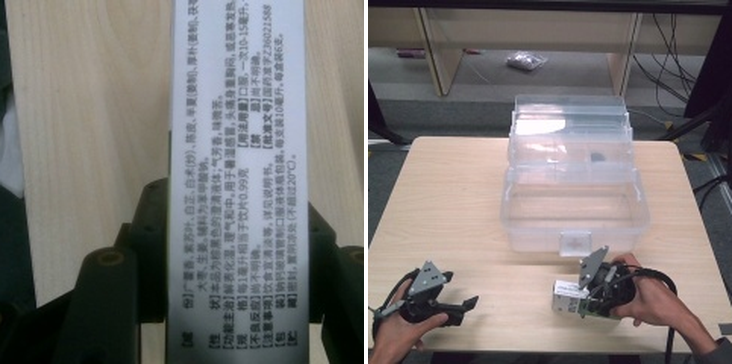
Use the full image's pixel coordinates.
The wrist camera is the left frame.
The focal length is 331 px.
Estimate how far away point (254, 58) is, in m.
0.072
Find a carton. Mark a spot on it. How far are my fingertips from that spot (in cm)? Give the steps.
Where the fingertips would meet: pixel (211, 200), depth ~ 11.2 cm
Carton: pixel (237, 182), depth ~ 7.1 cm
Forward = object depth - fingertip depth = 7.1 - 11.2 = -4.1 cm
Right of the fingertips ~ 0.2 cm
Down from the fingertips ~ -0.6 cm
Distance = sqrt(forward**2 + right**2 + down**2) = sqrt((-4.1)**2 + 0.2**2 + (-0.6)**2) = 4.1 cm
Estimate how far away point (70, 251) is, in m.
0.149
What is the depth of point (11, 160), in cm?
22.4
